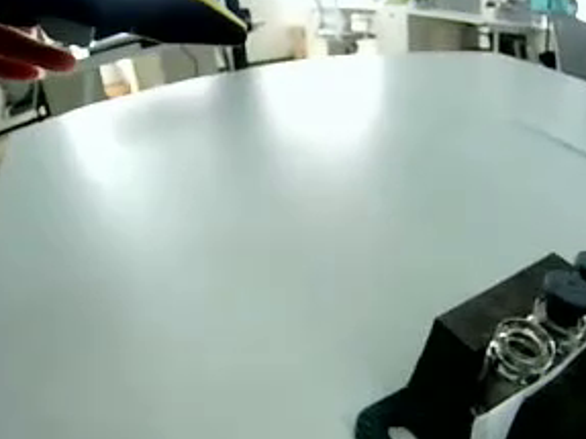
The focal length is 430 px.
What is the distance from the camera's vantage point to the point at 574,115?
54.6 cm

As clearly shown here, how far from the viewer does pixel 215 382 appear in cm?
16.3

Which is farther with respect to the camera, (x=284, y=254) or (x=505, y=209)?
(x=505, y=209)

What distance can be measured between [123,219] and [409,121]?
12.45 inches

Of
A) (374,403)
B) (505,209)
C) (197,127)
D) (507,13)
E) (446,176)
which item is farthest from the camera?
(507,13)

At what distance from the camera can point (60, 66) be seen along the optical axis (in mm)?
196

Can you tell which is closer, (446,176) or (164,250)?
(164,250)

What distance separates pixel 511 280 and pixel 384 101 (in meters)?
0.42

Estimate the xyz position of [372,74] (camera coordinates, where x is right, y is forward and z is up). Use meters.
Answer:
(0.135, 0.681, 0.240)

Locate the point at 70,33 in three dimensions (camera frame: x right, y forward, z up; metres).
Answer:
(-0.094, 0.162, 0.087)

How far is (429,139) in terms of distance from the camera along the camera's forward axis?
404 mm

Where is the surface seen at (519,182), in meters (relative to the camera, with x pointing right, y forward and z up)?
(0.188, 0.324, 0.036)

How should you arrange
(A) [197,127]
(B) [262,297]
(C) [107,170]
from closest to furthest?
(B) [262,297]
(C) [107,170]
(A) [197,127]

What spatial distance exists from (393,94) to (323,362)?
0.47 meters

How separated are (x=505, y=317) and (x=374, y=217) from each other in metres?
0.15

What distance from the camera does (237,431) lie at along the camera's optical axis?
14.3cm

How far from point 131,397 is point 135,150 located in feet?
1.02

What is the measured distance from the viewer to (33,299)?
0.21m

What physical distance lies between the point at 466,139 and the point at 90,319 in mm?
374

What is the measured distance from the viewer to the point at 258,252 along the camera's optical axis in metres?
0.24

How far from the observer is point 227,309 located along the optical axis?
0.20 metres

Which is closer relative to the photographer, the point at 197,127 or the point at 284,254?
the point at 284,254

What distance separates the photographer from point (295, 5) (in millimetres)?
4515
